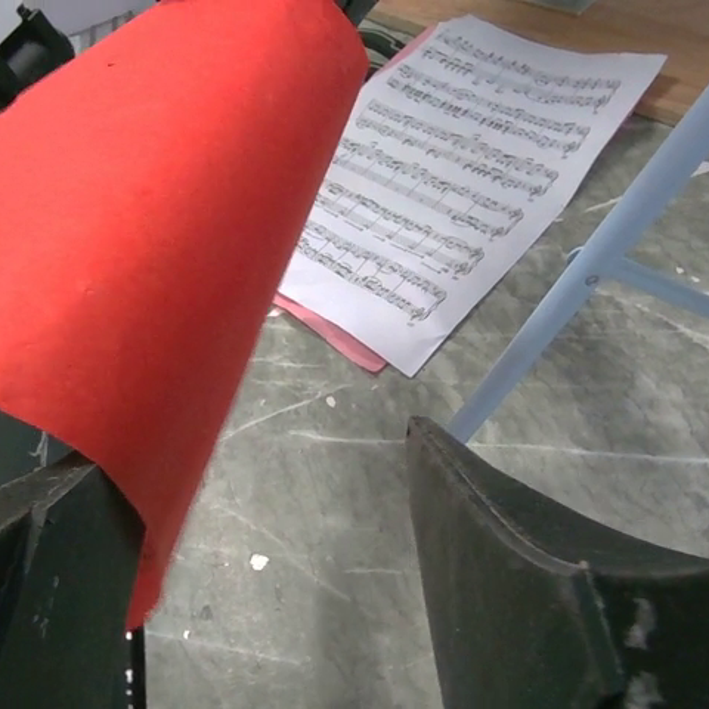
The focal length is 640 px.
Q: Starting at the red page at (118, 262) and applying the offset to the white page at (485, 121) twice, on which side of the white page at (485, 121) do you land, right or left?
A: right
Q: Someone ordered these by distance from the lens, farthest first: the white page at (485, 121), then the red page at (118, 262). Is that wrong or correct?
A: correct
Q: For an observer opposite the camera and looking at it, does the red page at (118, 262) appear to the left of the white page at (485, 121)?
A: no
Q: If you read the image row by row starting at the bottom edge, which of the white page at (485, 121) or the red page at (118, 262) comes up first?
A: the red page
